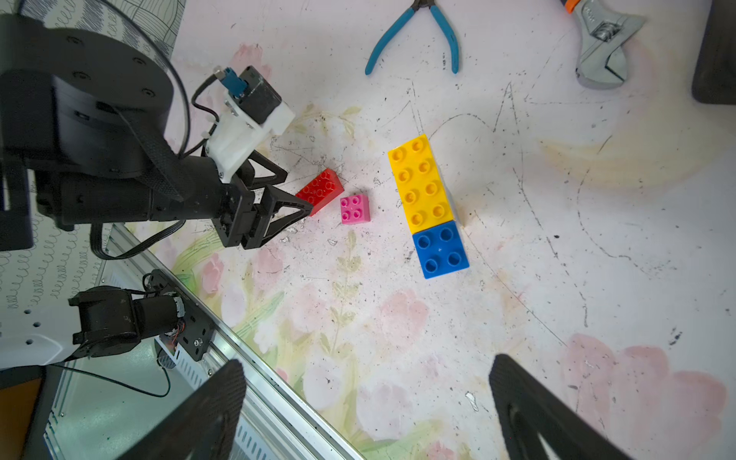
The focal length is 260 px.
Operator: Using a heat-style depth colormap where near is light and far is dark, would the yellow toy brick @ x=427, y=209 or the pink square brick @ x=354, y=205 be the darker patch? Answer the yellow toy brick @ x=427, y=209 or the pink square brick @ x=354, y=205.
Robot: the pink square brick
Operator: If a robot cleared objects in order of distance from the camera, nearest first, would the pink square brick @ x=354, y=205 be cleared before the yellow toy brick @ x=427, y=209?
Robot: no
